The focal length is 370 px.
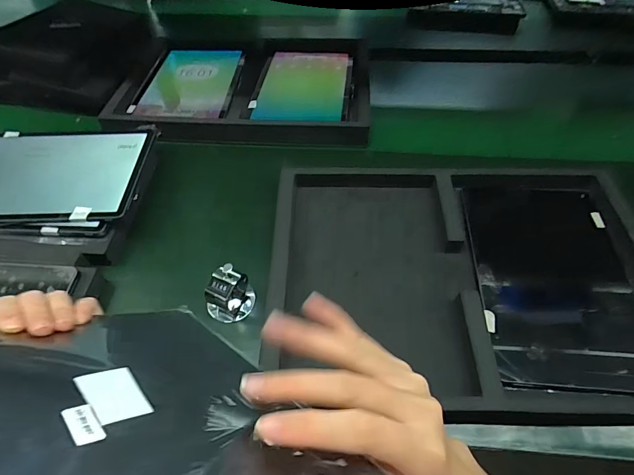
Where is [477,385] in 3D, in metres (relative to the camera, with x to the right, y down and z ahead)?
(0.148, 0.136, 0.339)

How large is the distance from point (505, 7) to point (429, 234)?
0.846 meters

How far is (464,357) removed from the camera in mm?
354

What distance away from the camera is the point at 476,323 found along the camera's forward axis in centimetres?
37.5

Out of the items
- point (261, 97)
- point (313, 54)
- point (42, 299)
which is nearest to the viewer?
point (42, 299)

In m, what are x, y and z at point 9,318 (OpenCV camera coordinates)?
(-0.201, 0.053, 0.239)

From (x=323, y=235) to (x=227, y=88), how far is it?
390mm

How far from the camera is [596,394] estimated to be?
1.143 ft

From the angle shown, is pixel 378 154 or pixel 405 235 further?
pixel 378 154

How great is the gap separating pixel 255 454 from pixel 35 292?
0.737ft

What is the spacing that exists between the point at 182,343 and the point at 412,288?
0.250 metres

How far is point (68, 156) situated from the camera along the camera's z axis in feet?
1.705

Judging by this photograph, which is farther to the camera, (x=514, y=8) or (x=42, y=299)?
(x=514, y=8)

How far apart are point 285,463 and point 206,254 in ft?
1.111

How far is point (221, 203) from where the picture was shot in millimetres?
512

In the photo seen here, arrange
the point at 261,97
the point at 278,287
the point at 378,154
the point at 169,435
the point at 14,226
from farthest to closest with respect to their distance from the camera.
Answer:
1. the point at 261,97
2. the point at 378,154
3. the point at 14,226
4. the point at 278,287
5. the point at 169,435

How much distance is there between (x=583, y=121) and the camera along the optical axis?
92.5 centimetres

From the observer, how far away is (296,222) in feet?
1.532

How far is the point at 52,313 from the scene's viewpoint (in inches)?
10.10

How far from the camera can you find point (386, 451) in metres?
0.158

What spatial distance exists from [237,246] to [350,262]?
145mm

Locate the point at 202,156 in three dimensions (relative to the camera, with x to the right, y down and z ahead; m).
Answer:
(-0.175, -0.125, 0.563)

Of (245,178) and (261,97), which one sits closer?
(245,178)
